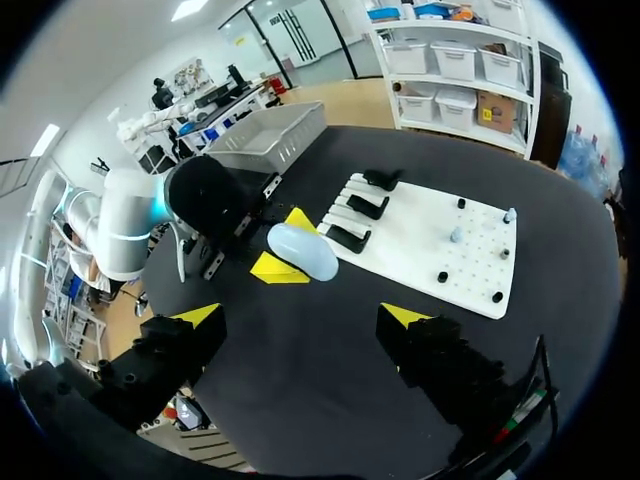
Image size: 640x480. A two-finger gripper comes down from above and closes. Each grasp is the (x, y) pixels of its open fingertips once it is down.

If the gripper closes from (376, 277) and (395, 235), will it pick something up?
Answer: No

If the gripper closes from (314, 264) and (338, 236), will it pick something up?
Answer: No

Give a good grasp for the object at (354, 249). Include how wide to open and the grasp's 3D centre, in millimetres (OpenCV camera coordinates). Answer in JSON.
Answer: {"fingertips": [[343, 256], [358, 231]], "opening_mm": 42, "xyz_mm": [59, 14, 283]}

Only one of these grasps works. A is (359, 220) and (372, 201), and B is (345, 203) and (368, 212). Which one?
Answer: A

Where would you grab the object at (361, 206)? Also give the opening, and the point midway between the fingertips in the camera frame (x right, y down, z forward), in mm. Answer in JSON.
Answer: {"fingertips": [[343, 210], [397, 211]], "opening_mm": 82, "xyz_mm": [91, -33, 300]}

